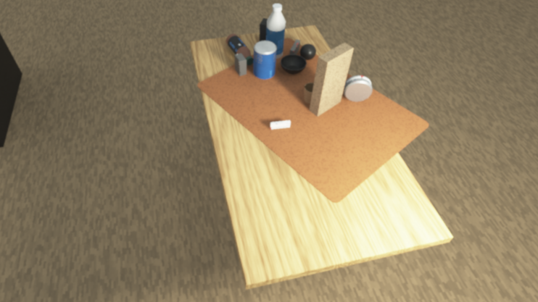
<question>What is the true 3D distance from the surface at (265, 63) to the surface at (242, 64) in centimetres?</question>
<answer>8.4</answer>
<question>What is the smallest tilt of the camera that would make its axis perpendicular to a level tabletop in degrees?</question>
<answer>40</answer>
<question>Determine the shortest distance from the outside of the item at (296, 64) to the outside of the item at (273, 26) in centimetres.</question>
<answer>4.3</answer>
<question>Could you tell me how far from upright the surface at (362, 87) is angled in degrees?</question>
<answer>0</answer>
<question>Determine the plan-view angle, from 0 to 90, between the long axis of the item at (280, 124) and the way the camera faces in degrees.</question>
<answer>76</answer>
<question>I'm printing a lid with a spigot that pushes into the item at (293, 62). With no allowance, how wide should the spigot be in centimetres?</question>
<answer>8.3</answer>
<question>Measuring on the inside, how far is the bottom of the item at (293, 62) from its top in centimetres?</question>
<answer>3.2</answer>
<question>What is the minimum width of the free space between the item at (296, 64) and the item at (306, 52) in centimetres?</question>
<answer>2.2</answer>
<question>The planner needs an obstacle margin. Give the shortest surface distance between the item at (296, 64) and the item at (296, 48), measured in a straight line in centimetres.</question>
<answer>1.6</answer>
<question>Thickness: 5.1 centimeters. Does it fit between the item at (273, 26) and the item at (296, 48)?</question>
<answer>no</answer>
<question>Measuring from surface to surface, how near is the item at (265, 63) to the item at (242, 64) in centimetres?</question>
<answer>2.4</answer>
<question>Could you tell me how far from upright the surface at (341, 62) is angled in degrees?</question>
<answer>0</answer>
